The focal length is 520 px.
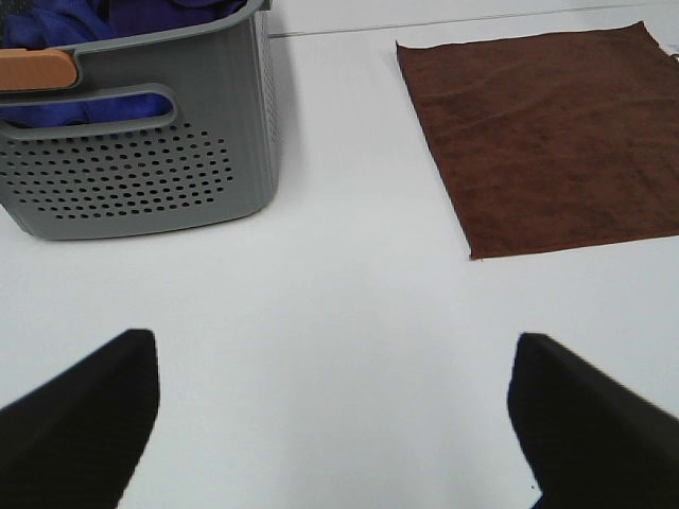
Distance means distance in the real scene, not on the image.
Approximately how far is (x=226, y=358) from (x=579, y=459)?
13.14 inches

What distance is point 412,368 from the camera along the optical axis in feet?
1.273

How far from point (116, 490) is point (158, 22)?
1.660 feet

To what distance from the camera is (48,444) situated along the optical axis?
0.250 feet

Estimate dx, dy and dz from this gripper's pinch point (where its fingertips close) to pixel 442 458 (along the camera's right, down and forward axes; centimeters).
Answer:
(6.9, 11.8, 22.6)

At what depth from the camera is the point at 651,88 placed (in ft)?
1.968

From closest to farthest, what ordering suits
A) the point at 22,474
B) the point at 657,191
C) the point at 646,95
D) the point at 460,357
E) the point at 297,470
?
the point at 22,474 < the point at 297,470 < the point at 460,357 < the point at 657,191 < the point at 646,95

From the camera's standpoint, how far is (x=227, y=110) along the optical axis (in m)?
0.385

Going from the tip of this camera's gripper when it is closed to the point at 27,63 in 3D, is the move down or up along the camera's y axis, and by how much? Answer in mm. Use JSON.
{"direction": "up", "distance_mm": 132}

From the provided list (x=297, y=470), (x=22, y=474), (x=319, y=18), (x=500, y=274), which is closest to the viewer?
(x=22, y=474)

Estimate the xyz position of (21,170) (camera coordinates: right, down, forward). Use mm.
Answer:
(-234, -45, 392)

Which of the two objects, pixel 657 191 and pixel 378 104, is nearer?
pixel 657 191

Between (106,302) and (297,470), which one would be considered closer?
(297,470)

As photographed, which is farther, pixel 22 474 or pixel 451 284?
pixel 451 284

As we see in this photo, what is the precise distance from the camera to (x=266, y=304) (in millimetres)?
427

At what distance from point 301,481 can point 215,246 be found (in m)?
0.214

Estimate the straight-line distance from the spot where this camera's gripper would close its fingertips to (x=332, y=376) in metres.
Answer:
0.275

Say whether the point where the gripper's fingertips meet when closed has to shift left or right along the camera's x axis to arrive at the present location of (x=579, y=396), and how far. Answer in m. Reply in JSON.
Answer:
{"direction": "right", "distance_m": 0.043}

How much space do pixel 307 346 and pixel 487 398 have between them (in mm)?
136

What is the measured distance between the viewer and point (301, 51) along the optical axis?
671 mm

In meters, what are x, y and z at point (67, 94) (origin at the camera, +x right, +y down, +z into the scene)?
(-0.174, -0.088, 0.341)

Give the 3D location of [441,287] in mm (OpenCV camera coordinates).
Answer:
(86, 47, 434)

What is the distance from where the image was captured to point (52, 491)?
7.7 centimetres

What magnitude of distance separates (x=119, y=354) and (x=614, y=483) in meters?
0.088

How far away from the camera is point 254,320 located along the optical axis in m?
0.418

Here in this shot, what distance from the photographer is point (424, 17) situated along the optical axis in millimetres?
720

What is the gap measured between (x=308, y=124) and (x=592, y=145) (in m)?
0.297
